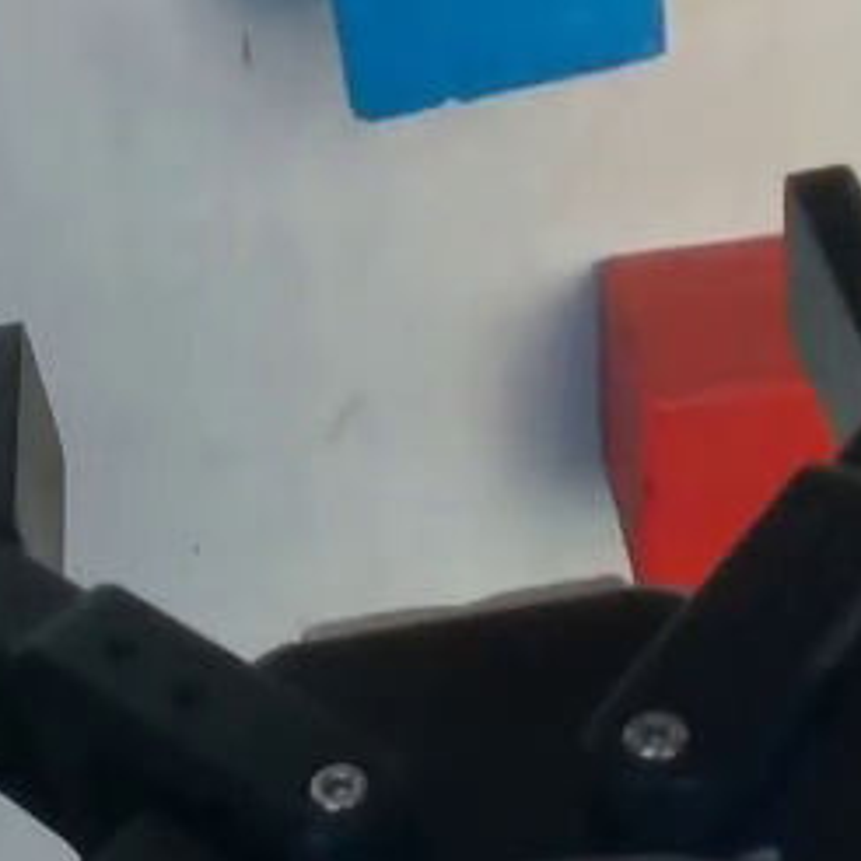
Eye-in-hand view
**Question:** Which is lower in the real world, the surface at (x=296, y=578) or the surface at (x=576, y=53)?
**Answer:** The surface at (x=296, y=578) is lower.

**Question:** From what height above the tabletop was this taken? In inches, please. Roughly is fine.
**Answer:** The camera is at 14 in.

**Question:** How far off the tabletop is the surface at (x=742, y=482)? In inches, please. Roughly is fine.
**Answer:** It's 2 in up.

